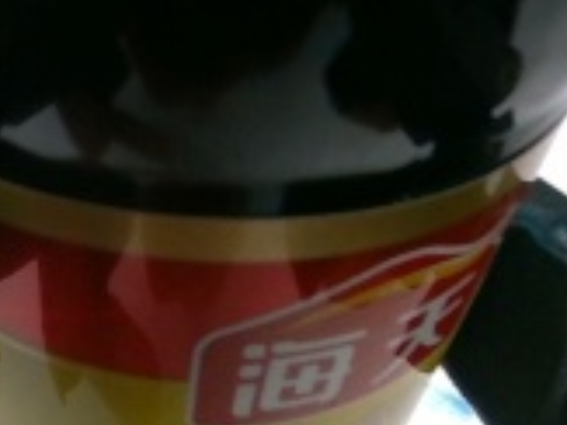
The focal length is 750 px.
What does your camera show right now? I see a blurry close-up of a shiny, dark bottle or jar with a gold, red and yellow label that has white Chinese characters on it.
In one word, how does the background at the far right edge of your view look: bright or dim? Bright
The bottle near x=175, y=398 and the surface at x=415, y=290: distance? About 2.2 centimetres.
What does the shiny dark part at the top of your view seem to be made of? Glass or glossy plastic
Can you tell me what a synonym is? A synonym is a word that means the same, or nearly the same, as another word.
Please tell me the depth of the surface at x=144, y=273 as seen from the camera. About 5.5 centimetres.
I want to know how far the bottle near x=175, y=398 is from the camera. About 6.4 centimetres.
